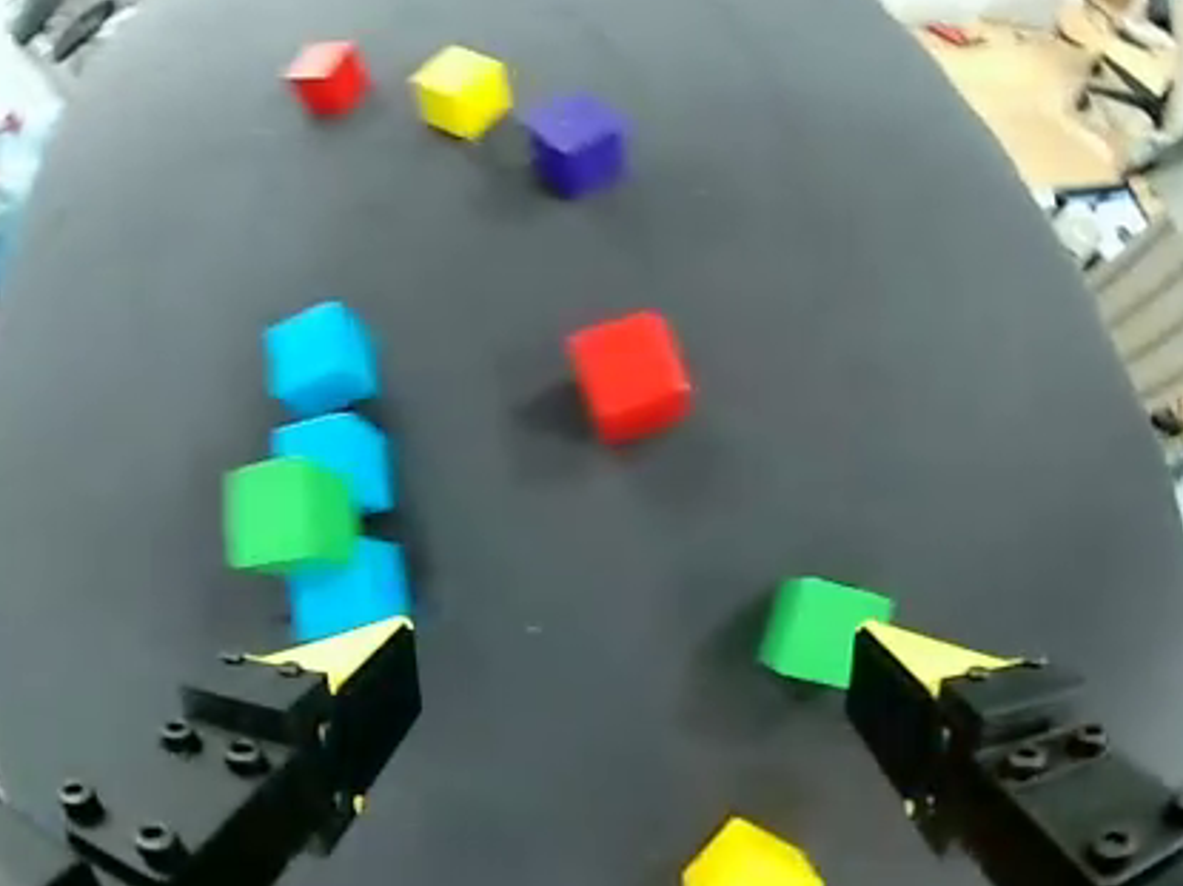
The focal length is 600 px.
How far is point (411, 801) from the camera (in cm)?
17.1
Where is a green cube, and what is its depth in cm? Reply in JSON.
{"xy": [816, 613], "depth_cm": 16.4}
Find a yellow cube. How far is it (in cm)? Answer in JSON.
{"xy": [463, 86], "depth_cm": 23.7}
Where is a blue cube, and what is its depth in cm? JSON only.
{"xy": [323, 354], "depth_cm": 19.5}
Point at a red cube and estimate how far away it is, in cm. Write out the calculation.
Pixel: (625, 357)
Opposite edges: (581, 393), (679, 361)
Apparent size = sqrt((679 - 581)**2 + (393 - 361)**2) = 103 px
Physical size ~ 3.3 cm
Distance from the camera = focal length * physical size / apparent size = 600 * 3.3 / 103 = 19.2 cm
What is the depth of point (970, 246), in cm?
23.9
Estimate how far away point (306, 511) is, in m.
0.148
